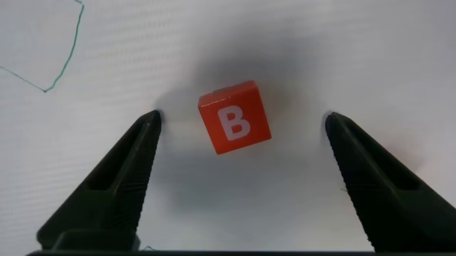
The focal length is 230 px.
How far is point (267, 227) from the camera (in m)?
0.165
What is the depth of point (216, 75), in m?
0.119
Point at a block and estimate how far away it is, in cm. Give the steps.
Pixel: (231, 110)
Endpoints: (225, 88), (243, 146)
Apparent size = √((243 − 225)² + (146 − 88)²) = 61 px
Real size ≈ 3.1 cm
Depth = focal length × real size ÷ apparent size = 230 × 3.1 ÷ 61 = 11.7 cm
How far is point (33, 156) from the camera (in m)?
0.133
